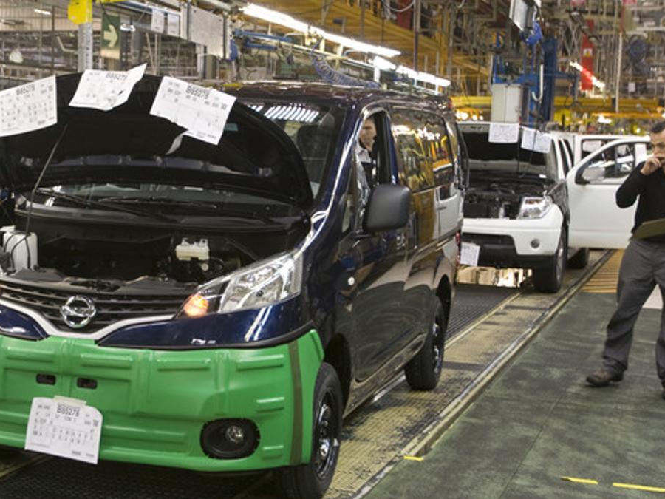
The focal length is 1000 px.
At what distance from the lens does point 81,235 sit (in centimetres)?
456

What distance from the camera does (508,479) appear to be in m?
4.79

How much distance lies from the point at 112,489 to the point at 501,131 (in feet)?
24.2

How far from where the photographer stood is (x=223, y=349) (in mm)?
3700

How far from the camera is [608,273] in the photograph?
529 inches

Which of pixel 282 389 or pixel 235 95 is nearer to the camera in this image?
pixel 282 389

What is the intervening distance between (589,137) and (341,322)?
10589 mm

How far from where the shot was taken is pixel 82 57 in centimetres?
812

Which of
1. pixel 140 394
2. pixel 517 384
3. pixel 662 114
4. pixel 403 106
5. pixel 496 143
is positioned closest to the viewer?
pixel 140 394

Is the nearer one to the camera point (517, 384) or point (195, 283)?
point (195, 283)

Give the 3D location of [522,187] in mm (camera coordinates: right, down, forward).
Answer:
(2106, -690, 11210)

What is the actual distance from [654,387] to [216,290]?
13.6 feet

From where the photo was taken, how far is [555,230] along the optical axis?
35.1ft

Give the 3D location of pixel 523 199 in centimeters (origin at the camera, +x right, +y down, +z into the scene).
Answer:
(206, -53, 1088)

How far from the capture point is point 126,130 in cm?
429

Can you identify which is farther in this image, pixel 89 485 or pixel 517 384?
pixel 517 384

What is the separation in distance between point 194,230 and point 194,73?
1302cm

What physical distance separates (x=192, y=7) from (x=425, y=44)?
38.6ft

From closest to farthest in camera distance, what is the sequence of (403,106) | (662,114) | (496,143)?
(403,106) < (496,143) < (662,114)

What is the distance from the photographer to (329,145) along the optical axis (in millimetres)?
4657

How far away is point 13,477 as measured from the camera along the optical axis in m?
4.42

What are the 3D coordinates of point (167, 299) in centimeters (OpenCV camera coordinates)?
(-64, 19, 385)

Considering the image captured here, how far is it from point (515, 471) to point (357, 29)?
14457 millimetres
